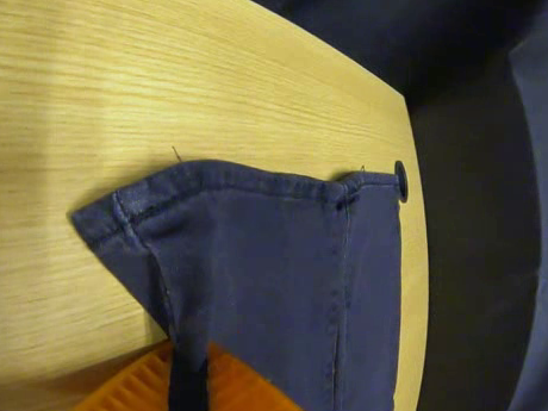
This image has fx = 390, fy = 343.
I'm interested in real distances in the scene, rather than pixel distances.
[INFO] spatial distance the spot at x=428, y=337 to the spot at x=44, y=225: 64 centimeters
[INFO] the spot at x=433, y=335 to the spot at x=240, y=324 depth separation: 40 centimeters
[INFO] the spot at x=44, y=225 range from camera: 10 centimeters
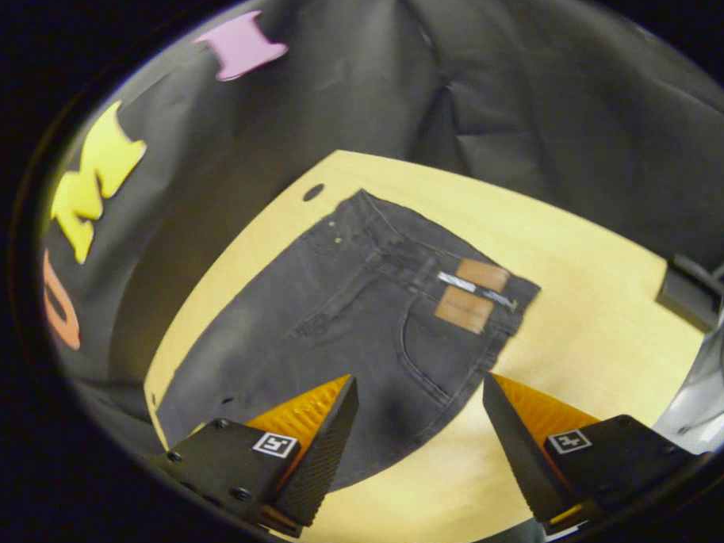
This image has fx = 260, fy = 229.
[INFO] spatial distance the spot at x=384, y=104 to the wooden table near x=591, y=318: 67 centimeters
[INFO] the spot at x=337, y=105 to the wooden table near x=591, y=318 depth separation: 36 centimeters
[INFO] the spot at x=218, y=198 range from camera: 46 centimeters
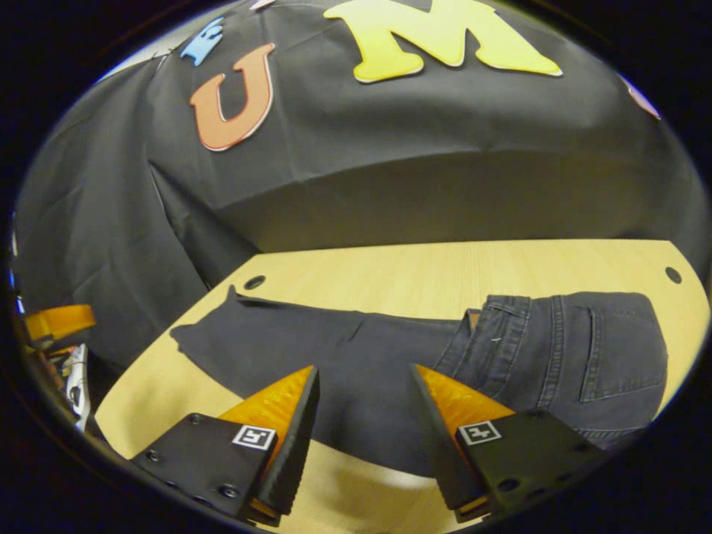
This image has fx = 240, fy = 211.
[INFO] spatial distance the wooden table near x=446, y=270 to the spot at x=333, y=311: 18 centimeters
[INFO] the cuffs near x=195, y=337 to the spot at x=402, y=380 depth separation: 12 centimeters
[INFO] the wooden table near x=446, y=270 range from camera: 33 centimeters
